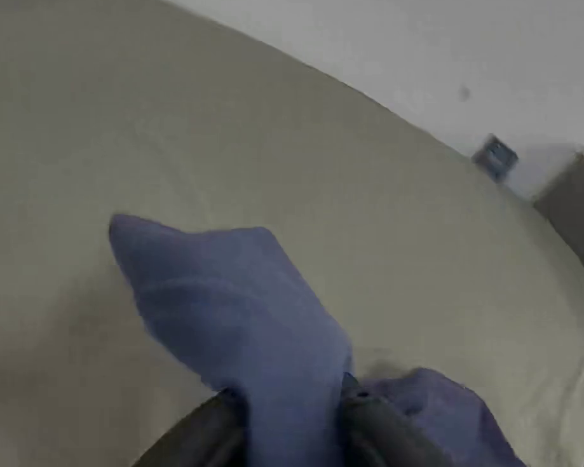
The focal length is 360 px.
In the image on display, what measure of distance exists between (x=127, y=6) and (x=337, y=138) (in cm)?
59.0

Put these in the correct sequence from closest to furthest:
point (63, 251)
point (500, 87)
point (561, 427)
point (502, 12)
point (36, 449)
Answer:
point (36, 449), point (63, 251), point (561, 427), point (502, 12), point (500, 87)

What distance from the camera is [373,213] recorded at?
53.2cm

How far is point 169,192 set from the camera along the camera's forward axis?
35.9 centimetres

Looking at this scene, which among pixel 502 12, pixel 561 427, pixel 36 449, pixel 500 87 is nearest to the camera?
pixel 36 449

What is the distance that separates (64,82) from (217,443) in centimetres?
49.1

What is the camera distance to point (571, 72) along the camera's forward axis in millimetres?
977

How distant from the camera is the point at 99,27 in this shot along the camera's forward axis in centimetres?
54.0

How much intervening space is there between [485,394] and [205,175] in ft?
1.412

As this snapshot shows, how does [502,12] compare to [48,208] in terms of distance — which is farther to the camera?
[502,12]

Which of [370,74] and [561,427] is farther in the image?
[370,74]

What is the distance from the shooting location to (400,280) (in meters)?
0.448

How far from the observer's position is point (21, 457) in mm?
151

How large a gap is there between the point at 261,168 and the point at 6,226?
31.4 cm

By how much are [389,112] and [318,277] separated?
32.81 inches

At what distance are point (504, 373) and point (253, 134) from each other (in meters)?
0.503

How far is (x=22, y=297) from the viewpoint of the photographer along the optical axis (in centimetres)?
21.5

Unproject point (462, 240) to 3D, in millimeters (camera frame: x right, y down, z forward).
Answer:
(322, 14, 631)

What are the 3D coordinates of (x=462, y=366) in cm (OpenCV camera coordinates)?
(20.7, 16.4, 38.9)

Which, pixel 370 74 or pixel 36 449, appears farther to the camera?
pixel 370 74

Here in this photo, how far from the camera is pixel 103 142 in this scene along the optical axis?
35.6cm

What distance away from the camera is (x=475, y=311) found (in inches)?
19.22

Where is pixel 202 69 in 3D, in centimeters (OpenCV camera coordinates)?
(-16.6, -30.0, 60.6)
